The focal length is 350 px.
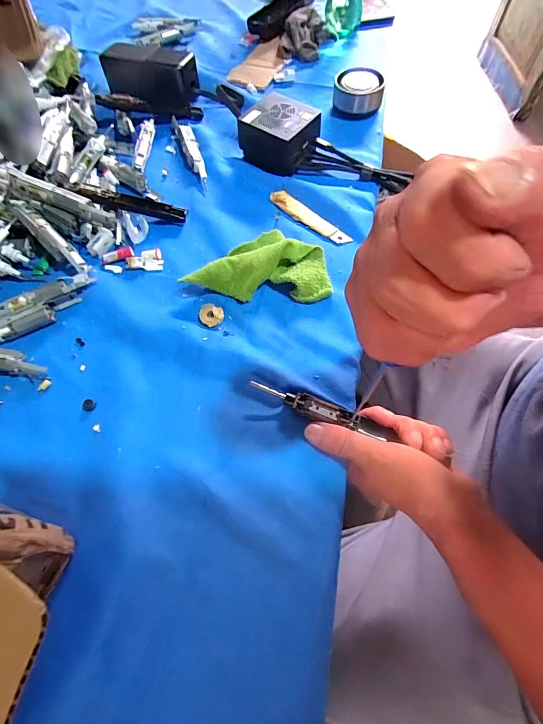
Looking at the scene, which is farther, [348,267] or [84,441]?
[348,267]

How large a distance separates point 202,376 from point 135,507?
11.7cm

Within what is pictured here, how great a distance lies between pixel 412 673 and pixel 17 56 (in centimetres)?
84.0

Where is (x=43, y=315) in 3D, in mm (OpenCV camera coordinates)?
(-221, -45, 338)

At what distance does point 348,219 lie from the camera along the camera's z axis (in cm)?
39.1

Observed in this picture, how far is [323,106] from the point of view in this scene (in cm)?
49.9

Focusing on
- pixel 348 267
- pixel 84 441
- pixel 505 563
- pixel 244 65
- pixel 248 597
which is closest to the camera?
pixel 505 563

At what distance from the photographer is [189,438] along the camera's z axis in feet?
0.963

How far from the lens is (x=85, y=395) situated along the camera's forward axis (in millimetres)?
312

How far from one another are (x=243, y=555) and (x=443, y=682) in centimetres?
20.7

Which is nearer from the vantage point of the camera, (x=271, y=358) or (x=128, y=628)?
(x=128, y=628)

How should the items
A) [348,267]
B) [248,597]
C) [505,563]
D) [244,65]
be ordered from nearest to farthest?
[505,563] → [248,597] → [348,267] → [244,65]

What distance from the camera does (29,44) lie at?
485mm

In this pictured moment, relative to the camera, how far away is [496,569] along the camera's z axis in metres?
0.218

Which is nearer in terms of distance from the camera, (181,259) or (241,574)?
(241,574)

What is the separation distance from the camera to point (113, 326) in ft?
1.118

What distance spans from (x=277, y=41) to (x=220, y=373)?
58.3cm

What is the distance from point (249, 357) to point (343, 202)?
0.724 feet

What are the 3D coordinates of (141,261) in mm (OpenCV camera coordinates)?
(-141, -108, 378)

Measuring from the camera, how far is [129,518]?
10.34 inches

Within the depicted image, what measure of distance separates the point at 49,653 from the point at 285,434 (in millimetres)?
212

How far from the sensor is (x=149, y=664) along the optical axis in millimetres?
229

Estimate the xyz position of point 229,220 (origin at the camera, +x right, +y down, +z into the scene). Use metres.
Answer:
(-0.049, -0.164, 0.405)
